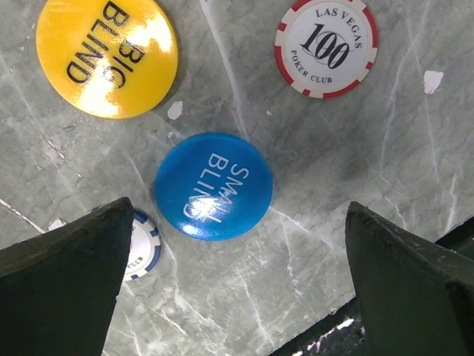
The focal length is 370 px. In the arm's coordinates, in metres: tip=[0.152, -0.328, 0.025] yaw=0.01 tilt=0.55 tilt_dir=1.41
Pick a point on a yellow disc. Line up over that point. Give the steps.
Yellow disc: at (106, 42)
Spot straight below the gripper: (237, 197)
Gap right in the image: about -0.046 m
Gap up in the image: about 0.063 m
Image right, in the arm's axes = (cos(yaw), sin(yaw)) = (cos(0.01), sin(0.01)) = (1.000, 0.010)
Image up, in the arm's axes = (-sin(yaw), cos(yaw)) = (-0.010, 1.000)
Move = gap right * image right + gap up * image up = -0.046 * (1.000, 0.010) + 0.063 * (-0.010, 1.000) = (-0.047, 0.063) m
Target = tip + move = (0.152, -0.328) + (-0.047, 0.063) = (0.105, -0.265) m
Length of the move = sqrt((-0.047)^2 + 0.063^2) = 0.079 m
Lined up before moving (within 0.02 m)? 0.079 >= 0.02, so no
